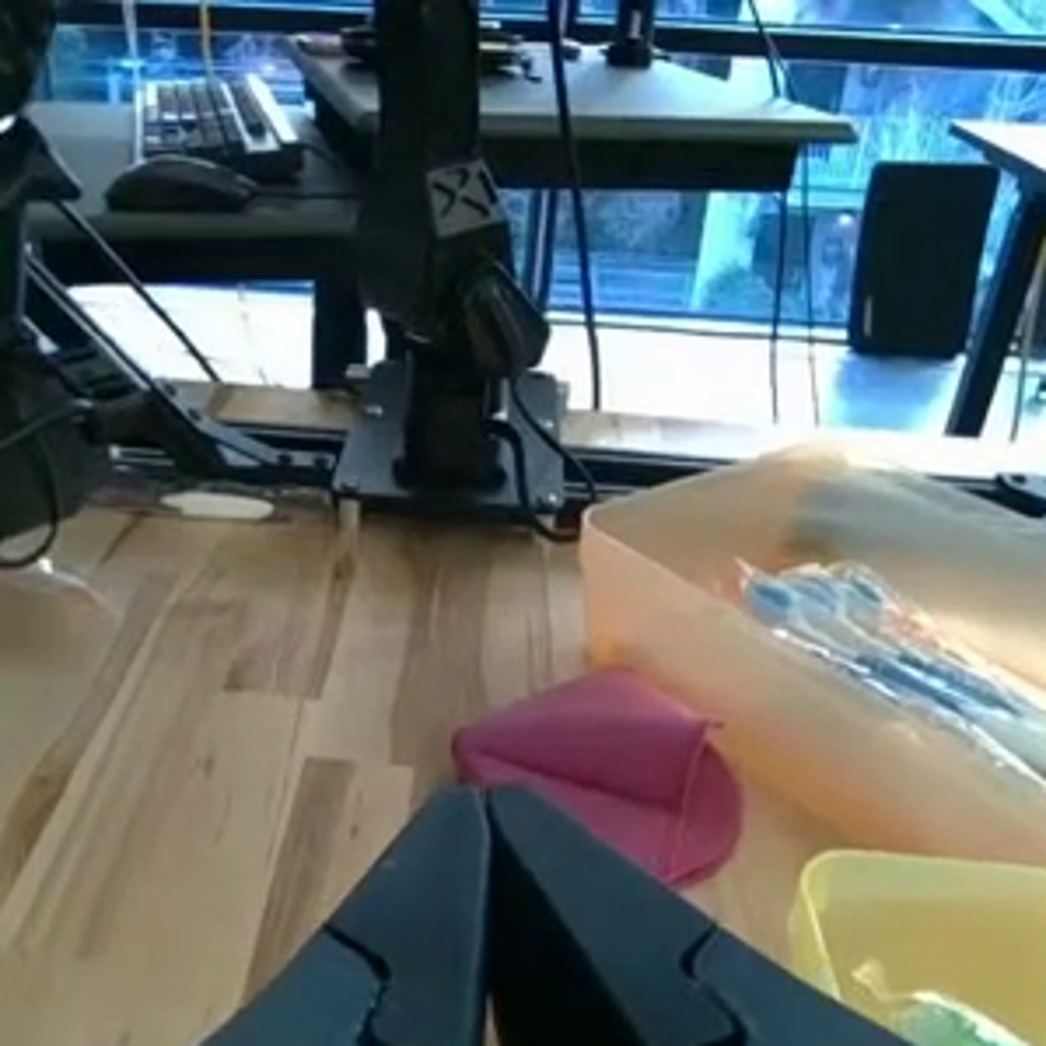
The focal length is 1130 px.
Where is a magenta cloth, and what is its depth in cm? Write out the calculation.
Pixel: (596, 739)
Opposite edges: (506, 707), (740, 825)
Apparent size = sqrt((740 - 506)^2 + (825 - 707)^2) = 262 px
True size ≈ 9.9 cm
Distance = focal length * true size / apparent size = 1130 * 9.9 / 262 = 42.7 cm
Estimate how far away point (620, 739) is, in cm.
43.2
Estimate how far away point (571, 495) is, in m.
0.637
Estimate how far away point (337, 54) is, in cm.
121.2
